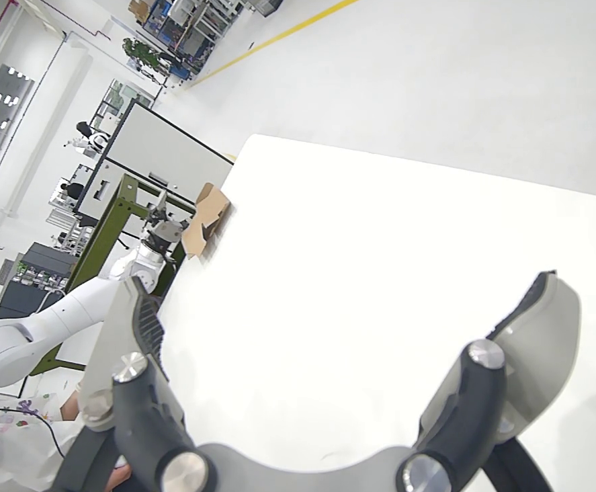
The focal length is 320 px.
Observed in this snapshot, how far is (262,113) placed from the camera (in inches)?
98.64

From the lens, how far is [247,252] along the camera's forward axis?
577mm

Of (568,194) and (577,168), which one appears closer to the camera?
(568,194)

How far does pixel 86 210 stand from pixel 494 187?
1.77 m

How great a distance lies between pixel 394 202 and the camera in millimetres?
344

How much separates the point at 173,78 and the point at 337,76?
382.1cm

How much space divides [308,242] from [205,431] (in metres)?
0.33

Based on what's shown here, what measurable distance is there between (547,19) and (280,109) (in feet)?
5.44

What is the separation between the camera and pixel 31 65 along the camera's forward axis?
15.898ft

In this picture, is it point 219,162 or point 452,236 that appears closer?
point 452,236

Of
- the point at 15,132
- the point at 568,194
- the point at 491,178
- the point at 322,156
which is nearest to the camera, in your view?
the point at 568,194

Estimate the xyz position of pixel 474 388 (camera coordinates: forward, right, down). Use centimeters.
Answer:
(6.3, 3.7, 3.0)

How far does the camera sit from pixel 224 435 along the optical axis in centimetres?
43.9

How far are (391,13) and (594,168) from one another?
5.076 feet

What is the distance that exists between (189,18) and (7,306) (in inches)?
148.19

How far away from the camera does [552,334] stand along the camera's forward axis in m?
0.07

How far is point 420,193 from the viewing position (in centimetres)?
31.8

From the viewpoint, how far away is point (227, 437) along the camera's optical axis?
0.43m

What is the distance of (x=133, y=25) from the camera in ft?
14.08

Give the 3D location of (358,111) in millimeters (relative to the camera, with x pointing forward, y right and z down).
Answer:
(1601, 303, -691)

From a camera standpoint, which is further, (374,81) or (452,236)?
(374,81)

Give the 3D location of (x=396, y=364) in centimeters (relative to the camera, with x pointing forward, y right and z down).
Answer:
(27.2, 8.5, 10.2)

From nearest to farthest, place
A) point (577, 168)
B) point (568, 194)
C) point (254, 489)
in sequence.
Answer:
point (254, 489) → point (568, 194) → point (577, 168)
